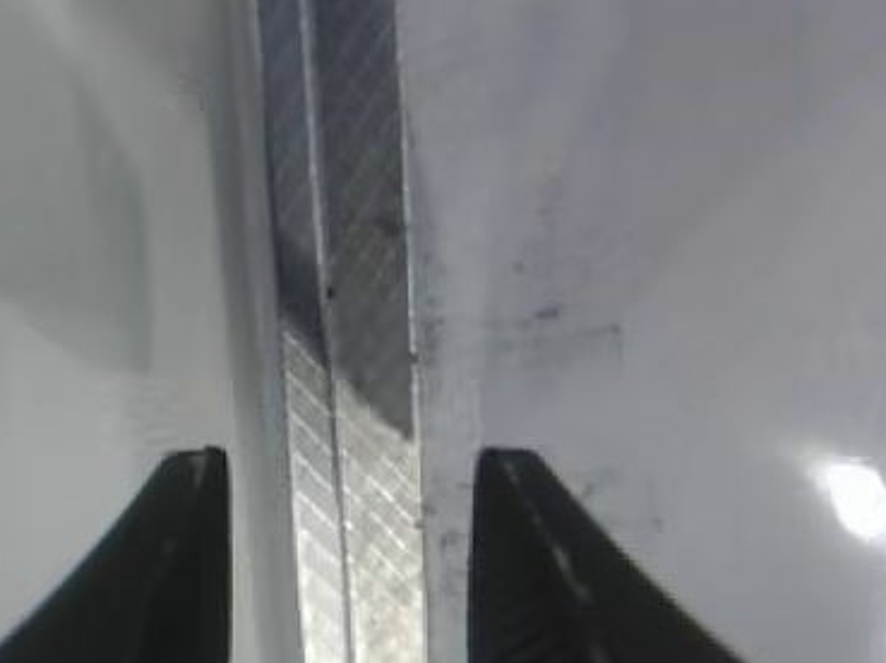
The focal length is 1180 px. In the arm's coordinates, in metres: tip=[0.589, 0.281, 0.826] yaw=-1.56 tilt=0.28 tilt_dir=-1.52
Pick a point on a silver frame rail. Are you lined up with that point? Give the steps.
Silver frame rail: at (344, 287)
Going straight down, the gripper lands at: (309, 444)
Offset right in the picture ≈ 0.004 m
Offset up in the picture ≈ 0.019 m
Picture right, in the arm's axes = (cos(yaw), sin(yaw)) = (cos(-1.56), sin(-1.56)) = (0.011, -1.000)
Picture up, in the arm's axes = (-sin(yaw), cos(yaw)) = (1.000, 0.011)
Move = offset right × picture right + offset up × picture up = 0.004 × (0.011, -1.000) + 0.019 × (1.000, 0.011) = (0.019, -0.004) m
New position = tip + move = (0.589, 0.281) + (0.019, -0.004) = (0.608, 0.277) m
Distance to move = √(0.019² + (-0.004)²) = 0.019 m
Lined up (within 0.02 m)? 0.019 < 0.02, so yes
